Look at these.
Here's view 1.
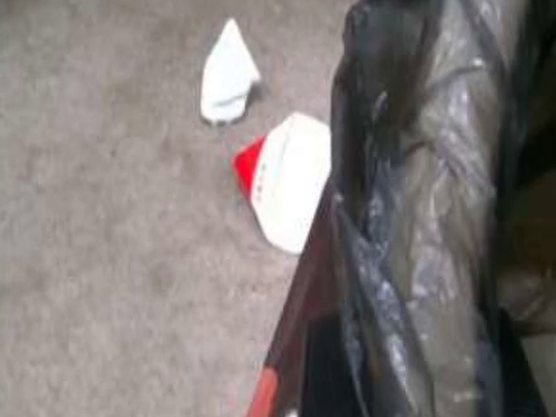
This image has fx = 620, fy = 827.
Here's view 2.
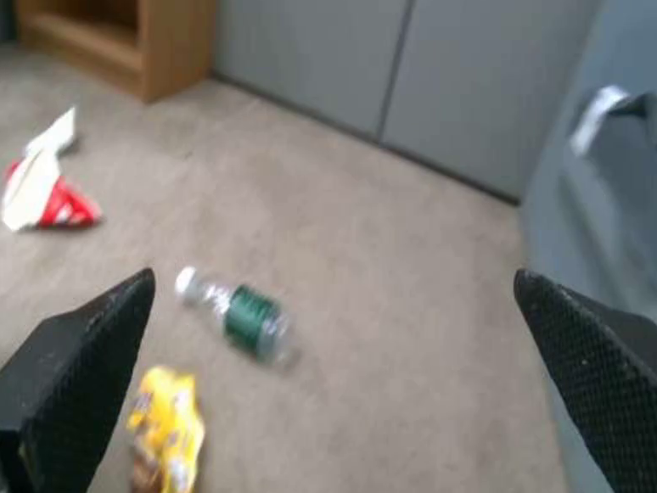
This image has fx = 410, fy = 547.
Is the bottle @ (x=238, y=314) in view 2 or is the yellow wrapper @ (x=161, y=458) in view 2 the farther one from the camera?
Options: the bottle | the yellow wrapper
the bottle

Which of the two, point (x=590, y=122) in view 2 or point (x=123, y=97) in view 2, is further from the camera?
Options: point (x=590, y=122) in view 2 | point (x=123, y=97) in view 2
point (x=123, y=97) in view 2

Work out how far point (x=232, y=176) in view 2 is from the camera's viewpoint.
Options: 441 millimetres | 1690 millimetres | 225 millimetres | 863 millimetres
863 millimetres

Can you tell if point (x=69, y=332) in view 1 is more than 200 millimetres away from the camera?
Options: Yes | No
Yes

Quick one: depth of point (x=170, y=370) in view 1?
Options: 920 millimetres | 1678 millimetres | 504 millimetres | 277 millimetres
504 millimetres

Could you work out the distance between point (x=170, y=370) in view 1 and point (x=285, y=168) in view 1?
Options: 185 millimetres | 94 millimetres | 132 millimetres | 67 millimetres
185 millimetres

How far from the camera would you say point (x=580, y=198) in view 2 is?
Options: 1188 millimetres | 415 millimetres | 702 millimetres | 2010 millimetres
702 millimetres

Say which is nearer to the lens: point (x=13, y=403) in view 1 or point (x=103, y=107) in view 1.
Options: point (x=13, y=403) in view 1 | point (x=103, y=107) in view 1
point (x=13, y=403) in view 1

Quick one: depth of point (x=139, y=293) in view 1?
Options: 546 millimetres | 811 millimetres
546 millimetres

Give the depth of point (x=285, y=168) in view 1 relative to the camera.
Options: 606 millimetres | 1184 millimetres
606 millimetres

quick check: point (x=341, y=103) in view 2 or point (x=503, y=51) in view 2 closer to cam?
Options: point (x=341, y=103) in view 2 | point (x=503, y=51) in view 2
point (x=503, y=51) in view 2

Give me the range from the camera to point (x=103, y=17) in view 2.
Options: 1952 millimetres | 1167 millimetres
1167 millimetres

